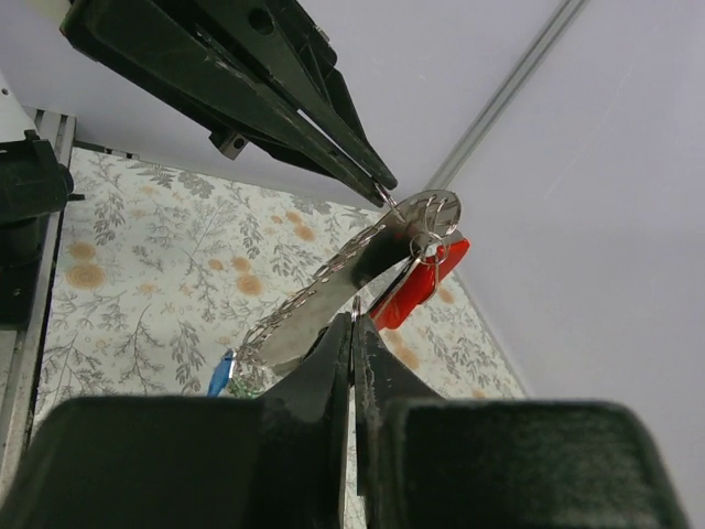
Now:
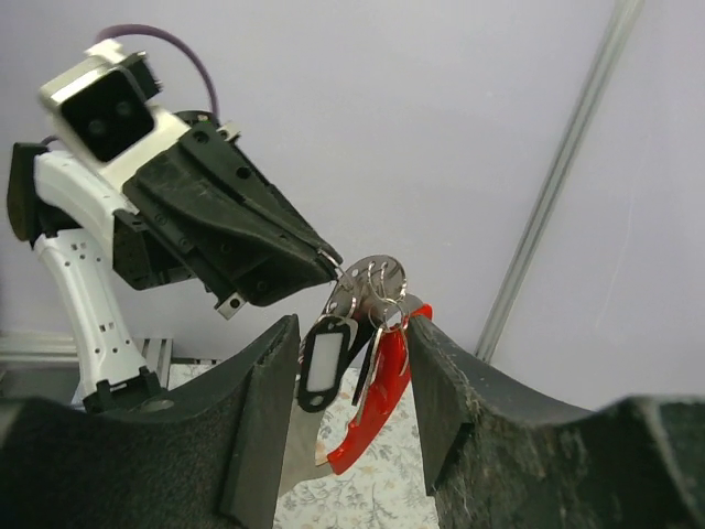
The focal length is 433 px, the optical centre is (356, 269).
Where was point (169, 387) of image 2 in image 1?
[70, 173]
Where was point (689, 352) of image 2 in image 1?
[621, 236]
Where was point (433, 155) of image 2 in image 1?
out of view
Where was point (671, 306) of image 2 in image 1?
[622, 191]
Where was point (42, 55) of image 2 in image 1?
out of view
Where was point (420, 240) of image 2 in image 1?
[390, 64]
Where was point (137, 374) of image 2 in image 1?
[23, 138]
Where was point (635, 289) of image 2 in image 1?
[594, 167]
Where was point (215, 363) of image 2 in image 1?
[131, 157]
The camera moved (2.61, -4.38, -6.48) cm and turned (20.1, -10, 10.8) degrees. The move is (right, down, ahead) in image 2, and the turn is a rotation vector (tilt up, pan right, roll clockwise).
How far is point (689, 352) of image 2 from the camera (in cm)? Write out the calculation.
In image 1: (621, 236)
Lens distortion: small
With the camera's turn undone = (621, 236) rotated by (-20.1, 10, -10.8) degrees = (746, 330)
Disparity in x = 746 − 689 = 57 px
Pixels from centre = 746 − 356 = 390 px
Depth = (focal length × move right − pixels from centre × move ahead) / disparity = (433 × 2.61 − 390 × (-6.48)) / 57 = (1130.13 − (-2527.2)) / 57 = 3657.33 / 57 = 64.2 cm
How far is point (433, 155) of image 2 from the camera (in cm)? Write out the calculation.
In image 1: out of view, so can't triangulate
Depth by eye ≈ 82.3 cm
